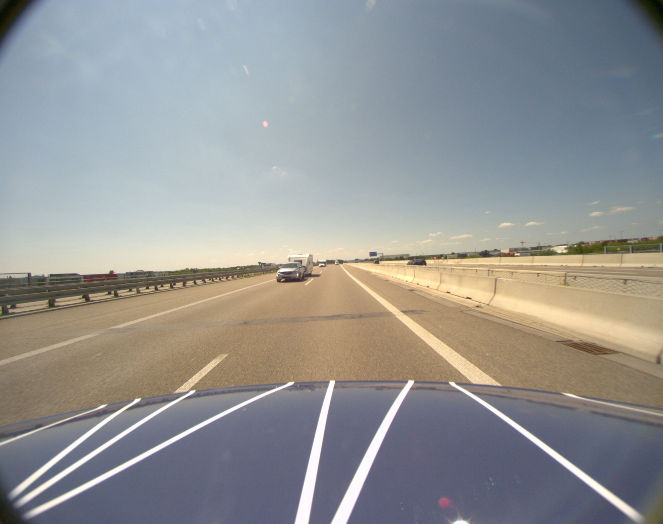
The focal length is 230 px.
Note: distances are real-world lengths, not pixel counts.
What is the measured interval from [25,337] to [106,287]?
9514 mm

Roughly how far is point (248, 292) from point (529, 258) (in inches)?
1378

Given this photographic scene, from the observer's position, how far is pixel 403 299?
9.73m

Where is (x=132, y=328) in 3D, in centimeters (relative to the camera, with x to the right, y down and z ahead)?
(-553, 175, 643)

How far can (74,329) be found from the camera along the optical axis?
6.59 m

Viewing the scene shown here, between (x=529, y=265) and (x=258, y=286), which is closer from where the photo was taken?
(x=258, y=286)

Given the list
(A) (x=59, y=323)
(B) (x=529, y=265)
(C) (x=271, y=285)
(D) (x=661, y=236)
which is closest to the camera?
(A) (x=59, y=323)

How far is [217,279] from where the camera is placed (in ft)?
83.7

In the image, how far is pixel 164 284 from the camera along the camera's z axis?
1522 cm

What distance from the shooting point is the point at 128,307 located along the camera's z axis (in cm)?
988

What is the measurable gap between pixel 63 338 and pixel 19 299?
26.4ft

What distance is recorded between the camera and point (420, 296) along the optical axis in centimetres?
1016

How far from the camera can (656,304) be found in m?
4.92

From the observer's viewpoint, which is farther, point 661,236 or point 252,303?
point 661,236

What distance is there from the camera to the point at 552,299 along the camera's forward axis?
15.8 ft

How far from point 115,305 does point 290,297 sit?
771 cm

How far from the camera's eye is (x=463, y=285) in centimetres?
827

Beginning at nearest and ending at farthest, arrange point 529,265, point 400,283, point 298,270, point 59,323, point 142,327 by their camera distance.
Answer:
point 142,327
point 59,323
point 400,283
point 298,270
point 529,265

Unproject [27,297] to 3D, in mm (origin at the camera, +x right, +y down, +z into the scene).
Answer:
(-13517, 1462, 10301)

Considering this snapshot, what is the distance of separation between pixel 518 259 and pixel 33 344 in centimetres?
4250

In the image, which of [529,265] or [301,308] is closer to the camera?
[301,308]

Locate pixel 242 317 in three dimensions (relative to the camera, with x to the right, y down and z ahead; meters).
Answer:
(-2.84, 1.65, 7.31)

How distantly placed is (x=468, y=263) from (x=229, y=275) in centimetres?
4264
